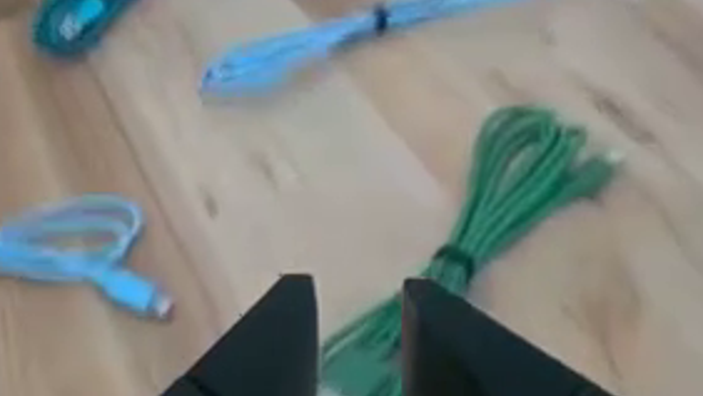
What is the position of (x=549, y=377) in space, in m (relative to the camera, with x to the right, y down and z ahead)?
(0.018, 0.017, 0.079)

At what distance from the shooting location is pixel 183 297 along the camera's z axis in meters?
0.282

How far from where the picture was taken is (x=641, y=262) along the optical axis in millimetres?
290

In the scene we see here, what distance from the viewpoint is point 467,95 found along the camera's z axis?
34.4 centimetres

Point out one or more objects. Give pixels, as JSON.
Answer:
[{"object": "green cable", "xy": [484, 227]}]

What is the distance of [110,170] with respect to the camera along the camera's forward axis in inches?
12.58

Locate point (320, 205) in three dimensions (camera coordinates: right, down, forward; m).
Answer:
(-0.012, 0.003, 0.308)

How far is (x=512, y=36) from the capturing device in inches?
14.44

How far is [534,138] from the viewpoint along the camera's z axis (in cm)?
32.2

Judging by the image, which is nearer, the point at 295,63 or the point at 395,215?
the point at 395,215

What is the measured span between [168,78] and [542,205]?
168mm

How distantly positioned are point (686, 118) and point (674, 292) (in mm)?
85

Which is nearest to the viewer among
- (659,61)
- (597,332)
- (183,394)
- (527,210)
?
(183,394)

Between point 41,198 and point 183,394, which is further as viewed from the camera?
point 41,198

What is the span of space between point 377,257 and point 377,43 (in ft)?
0.383

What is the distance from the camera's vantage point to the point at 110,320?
27.6 centimetres

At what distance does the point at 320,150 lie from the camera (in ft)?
1.067
